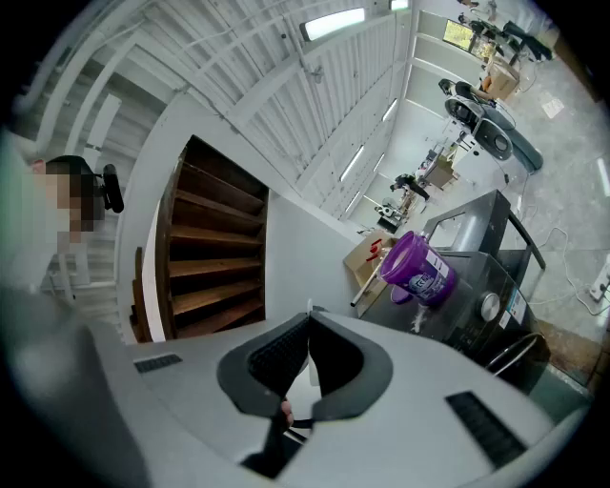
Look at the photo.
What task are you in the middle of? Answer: It's unclear; no object is clearly being handled
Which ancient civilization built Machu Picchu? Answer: The Inca
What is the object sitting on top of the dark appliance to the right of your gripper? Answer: A purple tub
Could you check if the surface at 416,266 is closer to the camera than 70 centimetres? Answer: yes
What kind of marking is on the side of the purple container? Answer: A label with white lettering
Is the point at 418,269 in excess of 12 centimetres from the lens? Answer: yes
